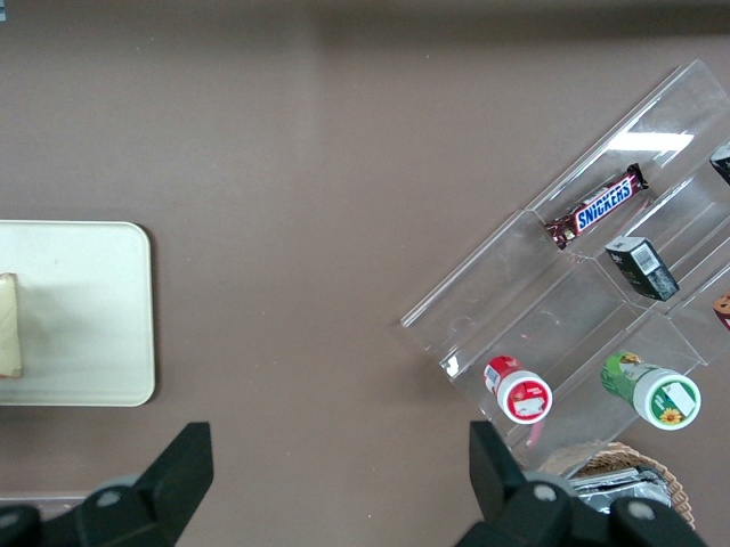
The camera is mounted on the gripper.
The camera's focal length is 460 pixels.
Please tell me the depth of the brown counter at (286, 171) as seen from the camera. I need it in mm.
601 millimeters
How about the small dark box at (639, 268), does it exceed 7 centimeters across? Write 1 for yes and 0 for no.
0
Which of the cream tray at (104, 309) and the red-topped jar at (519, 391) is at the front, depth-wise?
The red-topped jar
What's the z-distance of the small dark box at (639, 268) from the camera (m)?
0.473 meters
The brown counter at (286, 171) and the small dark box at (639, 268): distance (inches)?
17.0 inches
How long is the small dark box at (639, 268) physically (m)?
0.078 meters
